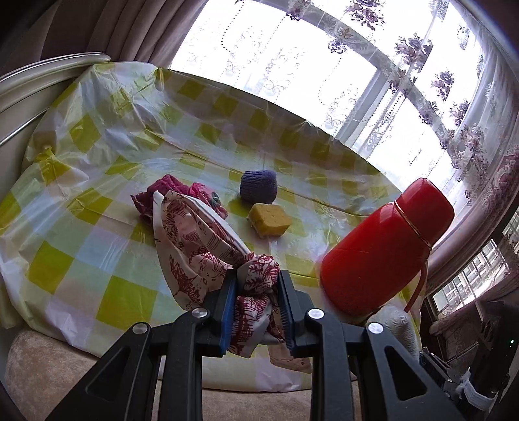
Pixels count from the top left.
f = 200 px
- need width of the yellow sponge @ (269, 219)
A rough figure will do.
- 8 cm
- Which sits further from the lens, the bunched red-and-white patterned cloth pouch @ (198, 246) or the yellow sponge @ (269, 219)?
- The yellow sponge
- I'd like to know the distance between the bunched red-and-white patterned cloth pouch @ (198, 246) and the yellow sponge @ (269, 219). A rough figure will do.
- 21 cm
